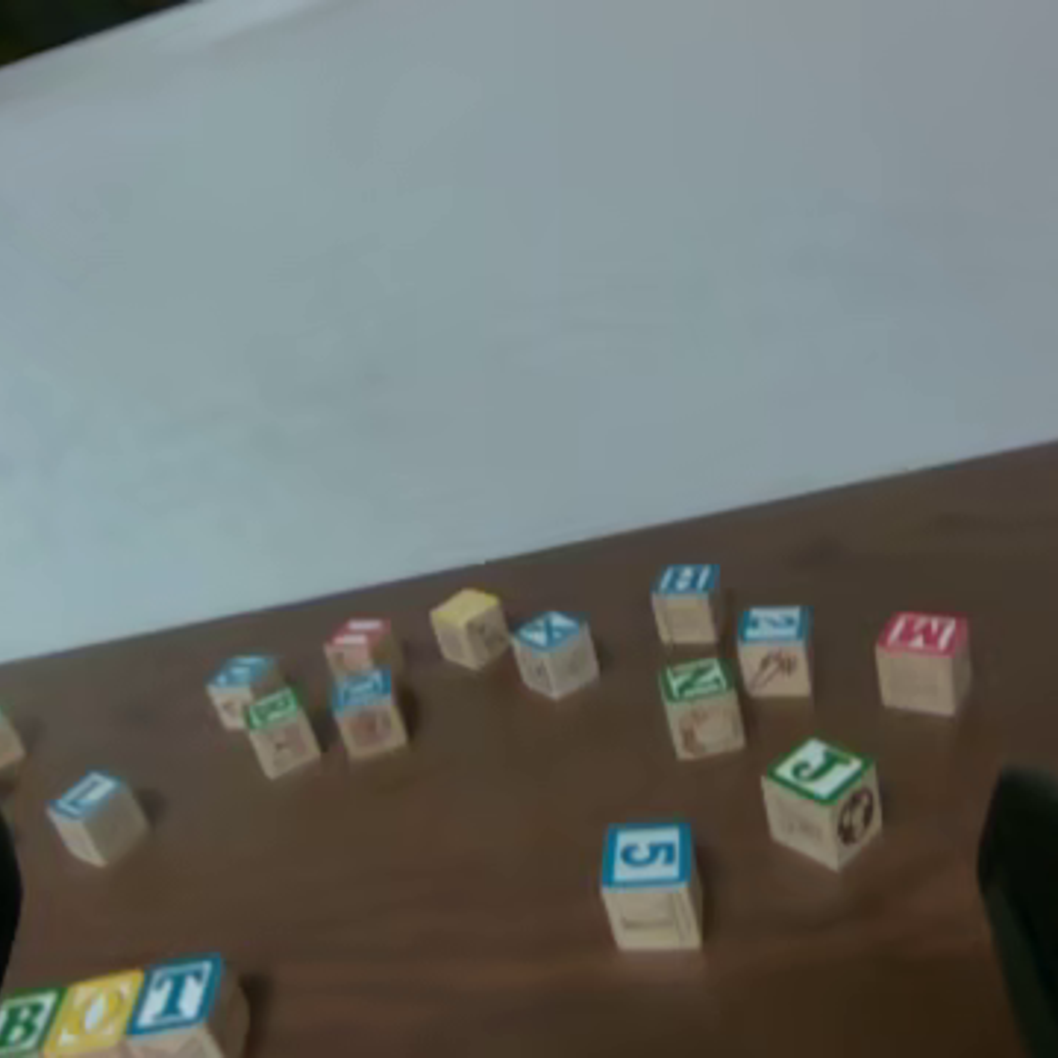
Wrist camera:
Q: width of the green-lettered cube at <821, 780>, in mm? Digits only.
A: 45
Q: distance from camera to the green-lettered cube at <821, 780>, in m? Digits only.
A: 0.343
